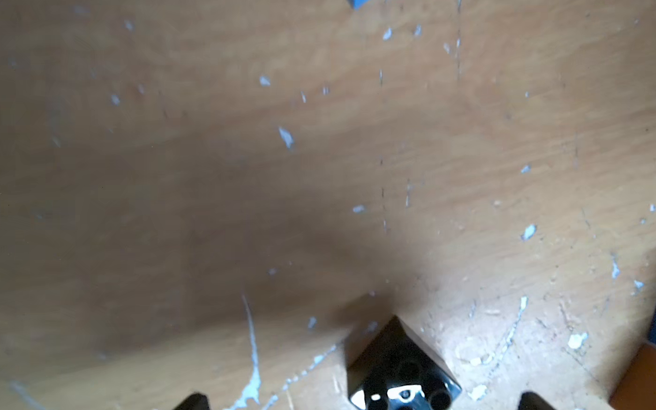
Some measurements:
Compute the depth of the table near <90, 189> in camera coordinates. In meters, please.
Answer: 0.129m.
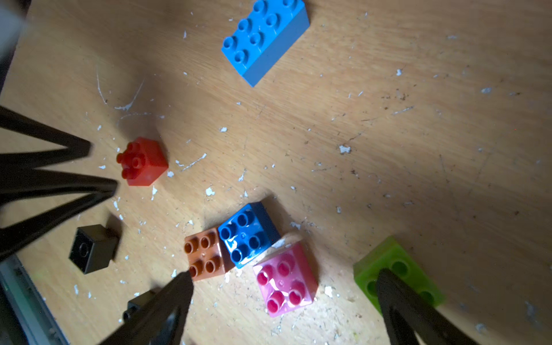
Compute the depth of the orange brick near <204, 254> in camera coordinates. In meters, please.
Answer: 0.144m.
